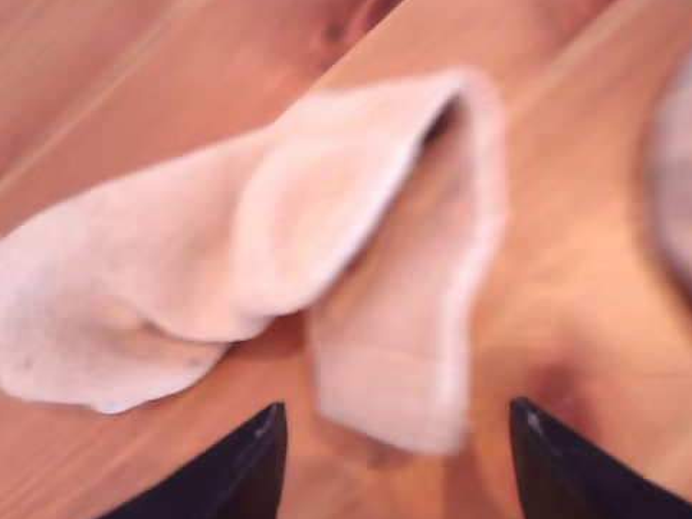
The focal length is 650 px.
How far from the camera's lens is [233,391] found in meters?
0.165

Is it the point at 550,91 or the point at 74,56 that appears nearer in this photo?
the point at 550,91

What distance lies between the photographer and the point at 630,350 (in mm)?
144

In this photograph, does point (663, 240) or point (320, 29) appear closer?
point (663, 240)

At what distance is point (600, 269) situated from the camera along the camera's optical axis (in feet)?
0.487

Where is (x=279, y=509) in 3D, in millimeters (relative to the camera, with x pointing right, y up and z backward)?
(-16, -60, -157)

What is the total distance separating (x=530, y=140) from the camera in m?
0.158

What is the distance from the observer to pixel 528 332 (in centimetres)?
15.0

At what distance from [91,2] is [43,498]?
14.0 cm

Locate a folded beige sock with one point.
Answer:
(196, 273)

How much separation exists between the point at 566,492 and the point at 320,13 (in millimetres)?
136

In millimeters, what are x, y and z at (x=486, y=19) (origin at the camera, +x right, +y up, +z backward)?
(36, 61, -167)

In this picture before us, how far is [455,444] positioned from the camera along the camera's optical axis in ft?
0.489

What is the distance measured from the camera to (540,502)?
0.362ft

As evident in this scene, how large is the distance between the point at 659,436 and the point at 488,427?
0.037 metres

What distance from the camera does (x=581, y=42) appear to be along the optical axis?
0.159 m

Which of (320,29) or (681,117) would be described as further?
(320,29)

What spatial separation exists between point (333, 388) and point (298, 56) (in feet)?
0.292
